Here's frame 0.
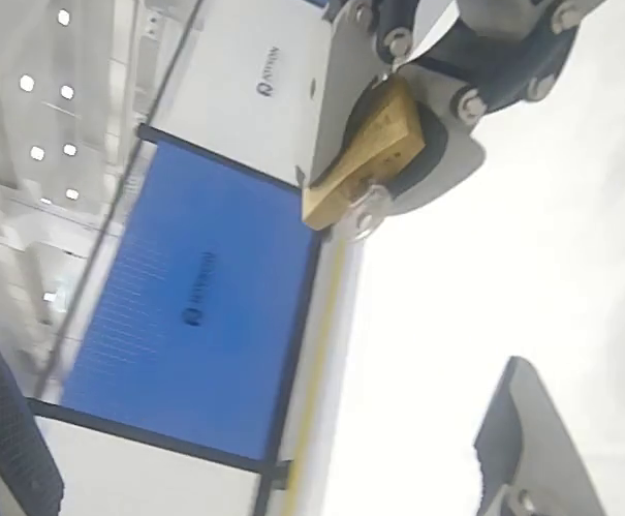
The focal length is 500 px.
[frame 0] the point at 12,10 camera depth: 4.86 meters.
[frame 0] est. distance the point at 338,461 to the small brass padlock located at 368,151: 0.42 meters.
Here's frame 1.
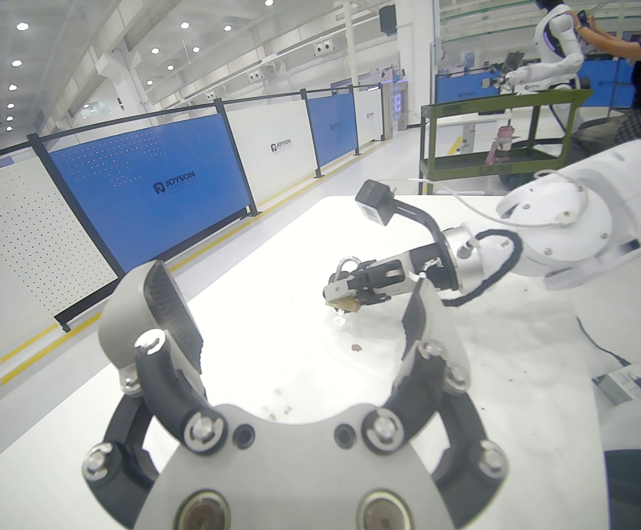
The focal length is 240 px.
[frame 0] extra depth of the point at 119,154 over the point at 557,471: 5.70 meters.
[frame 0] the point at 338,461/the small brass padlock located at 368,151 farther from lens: The point at 338,461.
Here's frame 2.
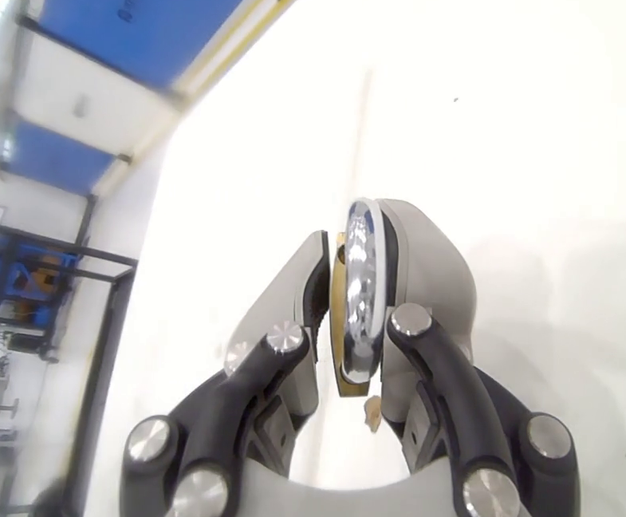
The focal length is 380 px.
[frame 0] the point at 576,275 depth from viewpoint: 0.32 meters.
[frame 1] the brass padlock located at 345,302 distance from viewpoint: 0.32 meters.
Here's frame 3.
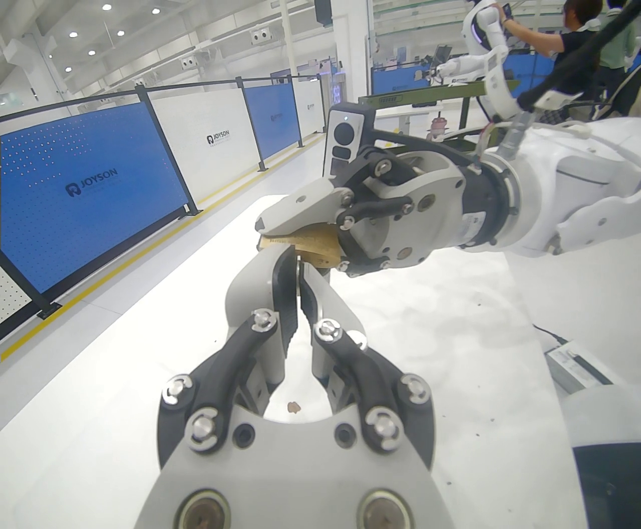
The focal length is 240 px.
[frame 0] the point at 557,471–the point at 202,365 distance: 2.21 meters.
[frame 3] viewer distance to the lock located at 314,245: 0.13 meters.
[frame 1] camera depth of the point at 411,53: 4.03 meters.
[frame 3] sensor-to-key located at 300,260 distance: 0.13 meters.
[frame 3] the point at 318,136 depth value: 4.72 meters.
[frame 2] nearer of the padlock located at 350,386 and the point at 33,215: The padlock located at 350,386.
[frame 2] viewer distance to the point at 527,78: 0.14 meters.
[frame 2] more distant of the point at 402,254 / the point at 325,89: The point at 325,89.
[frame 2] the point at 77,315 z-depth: 3.09 meters.
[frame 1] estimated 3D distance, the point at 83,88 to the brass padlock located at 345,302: 6.21 meters.
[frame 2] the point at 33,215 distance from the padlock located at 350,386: 4.61 meters.
